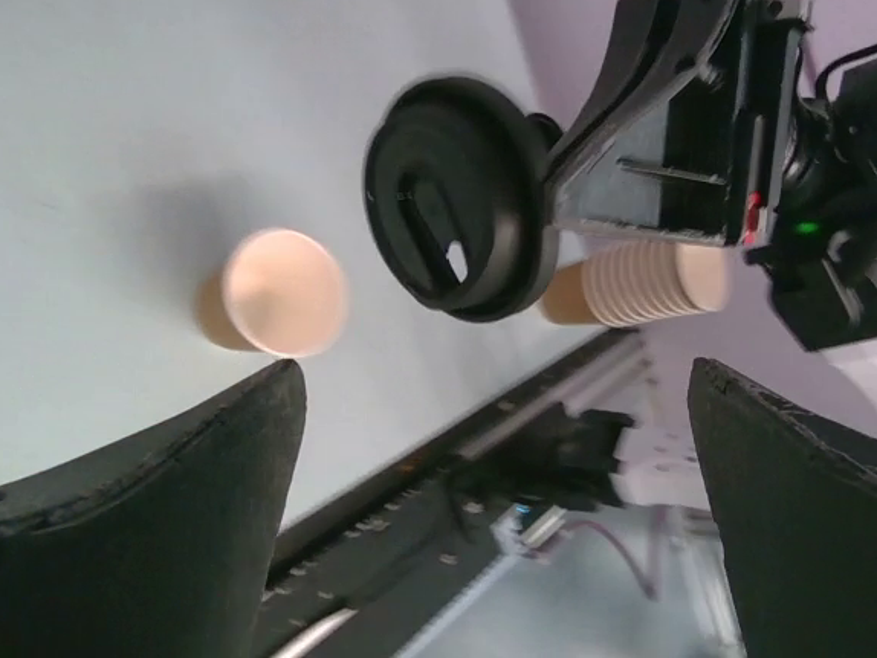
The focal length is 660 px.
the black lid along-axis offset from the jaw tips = 79 mm
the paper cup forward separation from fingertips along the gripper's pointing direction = 246 mm
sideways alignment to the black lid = left 12 mm
